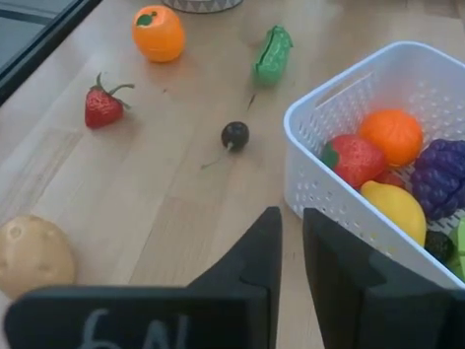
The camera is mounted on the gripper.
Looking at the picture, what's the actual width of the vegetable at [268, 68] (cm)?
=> Looks like 3.1 cm.
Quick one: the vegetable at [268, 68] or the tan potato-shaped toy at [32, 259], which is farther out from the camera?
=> The vegetable, it's more distant.
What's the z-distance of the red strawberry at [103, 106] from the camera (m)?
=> That's 0.275 m.
